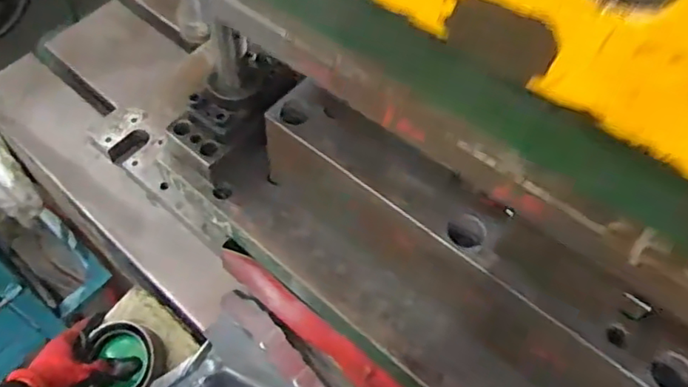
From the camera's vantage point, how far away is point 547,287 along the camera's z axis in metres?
0.446

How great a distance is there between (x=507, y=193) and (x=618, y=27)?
13.5cm

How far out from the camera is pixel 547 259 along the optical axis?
44.6cm

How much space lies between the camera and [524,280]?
1.478 ft

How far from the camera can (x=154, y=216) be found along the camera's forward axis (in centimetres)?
73.8

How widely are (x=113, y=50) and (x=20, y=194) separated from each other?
279 mm

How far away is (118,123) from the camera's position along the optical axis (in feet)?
2.481

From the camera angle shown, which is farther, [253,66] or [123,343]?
[123,343]

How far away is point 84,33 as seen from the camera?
84.9cm

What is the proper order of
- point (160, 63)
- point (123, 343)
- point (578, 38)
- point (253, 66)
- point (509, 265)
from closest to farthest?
1. point (578, 38)
2. point (509, 265)
3. point (253, 66)
4. point (123, 343)
5. point (160, 63)

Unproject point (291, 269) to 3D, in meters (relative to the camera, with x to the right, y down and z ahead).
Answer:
(-0.052, 0.072, 0.548)

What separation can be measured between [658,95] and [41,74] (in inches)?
33.24

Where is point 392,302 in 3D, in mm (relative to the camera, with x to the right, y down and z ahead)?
(41, 99, 540)

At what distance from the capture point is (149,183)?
0.714 m

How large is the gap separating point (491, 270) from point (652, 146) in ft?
0.917

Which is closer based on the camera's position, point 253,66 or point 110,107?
point 253,66

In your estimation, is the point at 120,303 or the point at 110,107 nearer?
the point at 120,303

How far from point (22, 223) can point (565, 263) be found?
0.892 metres

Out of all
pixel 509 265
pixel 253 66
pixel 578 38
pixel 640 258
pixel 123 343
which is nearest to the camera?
pixel 578 38

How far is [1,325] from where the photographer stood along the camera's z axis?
90.7 cm

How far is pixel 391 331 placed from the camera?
52.5 cm

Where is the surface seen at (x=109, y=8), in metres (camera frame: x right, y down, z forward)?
(-0.382, -0.301, 0.886)

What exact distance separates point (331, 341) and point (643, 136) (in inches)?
17.65
